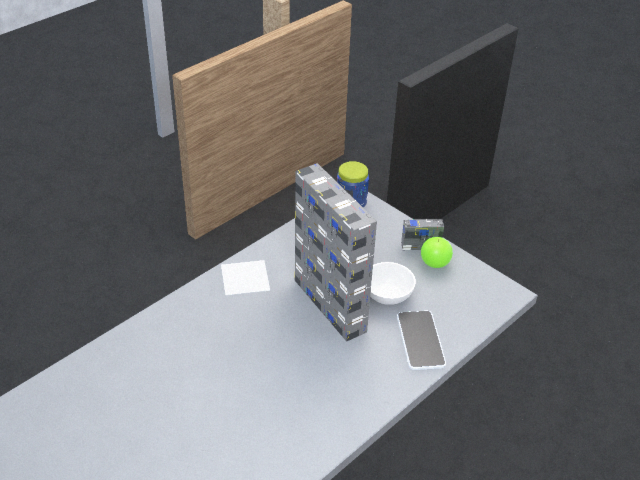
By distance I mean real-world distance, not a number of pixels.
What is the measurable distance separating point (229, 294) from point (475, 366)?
1.27 m

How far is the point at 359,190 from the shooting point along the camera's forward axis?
2093 millimetres

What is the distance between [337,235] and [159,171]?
84.41 inches

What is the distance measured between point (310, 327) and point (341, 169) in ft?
1.46

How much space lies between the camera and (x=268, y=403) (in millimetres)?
1686

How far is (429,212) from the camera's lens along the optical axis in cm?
338.5

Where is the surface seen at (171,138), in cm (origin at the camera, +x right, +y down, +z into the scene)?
(-66.0, -45.1, 386.6)

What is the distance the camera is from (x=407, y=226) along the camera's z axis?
1.99 meters

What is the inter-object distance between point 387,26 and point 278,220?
1.74 m

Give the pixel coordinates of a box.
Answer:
(420,232)

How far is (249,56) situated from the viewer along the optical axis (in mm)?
3071

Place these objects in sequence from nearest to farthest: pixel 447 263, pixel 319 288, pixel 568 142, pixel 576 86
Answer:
pixel 319 288 < pixel 447 263 < pixel 568 142 < pixel 576 86

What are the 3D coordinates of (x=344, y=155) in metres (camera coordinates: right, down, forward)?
(0.107, -0.370, 3.801)

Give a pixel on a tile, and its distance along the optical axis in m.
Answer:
[245, 277], 1.947 m

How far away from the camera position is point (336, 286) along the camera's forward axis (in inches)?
69.35

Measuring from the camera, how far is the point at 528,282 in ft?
10.57

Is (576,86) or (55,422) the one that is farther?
(576,86)

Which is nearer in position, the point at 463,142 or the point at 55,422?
the point at 55,422

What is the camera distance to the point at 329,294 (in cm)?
180.5
